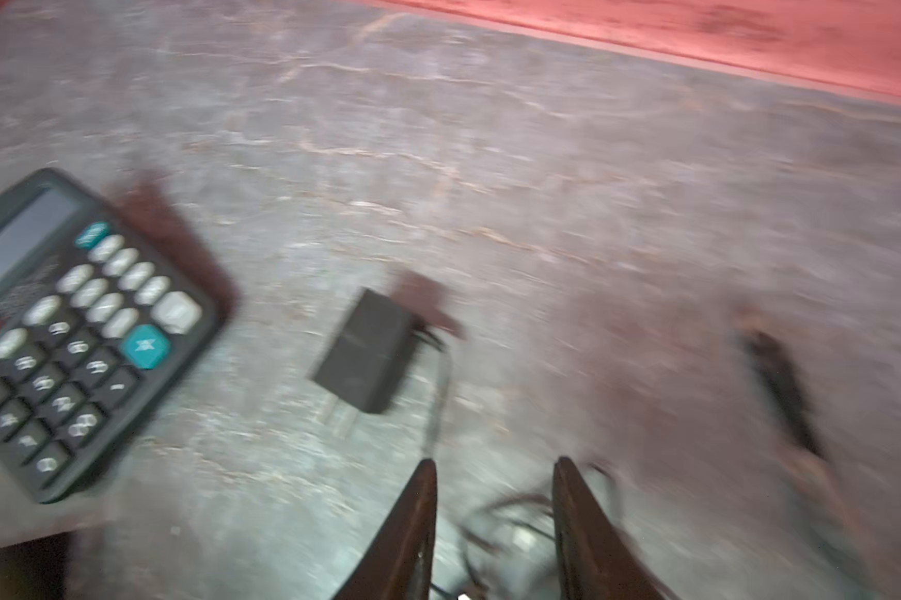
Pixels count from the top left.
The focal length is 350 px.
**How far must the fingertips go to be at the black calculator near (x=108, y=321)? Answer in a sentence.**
From the end effector fingertips to the black calculator near (x=108, y=321) it is 237 millimeters.

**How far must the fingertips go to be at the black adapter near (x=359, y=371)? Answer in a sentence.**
From the end effector fingertips to the black adapter near (x=359, y=371) it is 92 millimeters.

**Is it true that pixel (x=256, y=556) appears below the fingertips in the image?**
Yes.

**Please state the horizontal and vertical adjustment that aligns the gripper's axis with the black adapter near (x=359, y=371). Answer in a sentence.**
It's 59 millimeters to the left and 21 millimeters down in the gripper's frame.

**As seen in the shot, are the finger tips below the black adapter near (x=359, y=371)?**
Yes.

